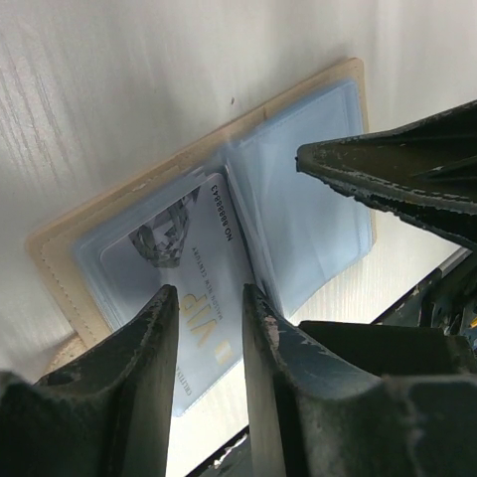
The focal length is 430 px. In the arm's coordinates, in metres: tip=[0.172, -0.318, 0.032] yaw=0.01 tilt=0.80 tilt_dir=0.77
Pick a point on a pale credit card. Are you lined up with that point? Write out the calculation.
Pale credit card: at (182, 250)
Where the gripper would land, going straight down: (187, 280)
Gap right in the image ≈ -0.002 m
Gap up in the image ≈ 0.012 m
Image right, in the arm's axes = (cos(yaw), sin(yaw)) = (cos(0.01), sin(0.01)) = (1.000, 0.010)
Image up, in the arm's axes = (-sin(yaw), cos(yaw)) = (-0.010, 1.000)
Move = gap right · image right + gap up · image up = -0.002 · (1.000, 0.010) + 0.012 · (-0.010, 1.000) = (-0.002, 0.012) m
New position = tip + move = (0.172, -0.318) + (-0.002, 0.012) = (0.170, -0.306) m
Distance to move = √((-0.002)² + 0.012²) = 0.012 m
Lined up (within 0.02 m)? 0.012 < 0.02, so yes
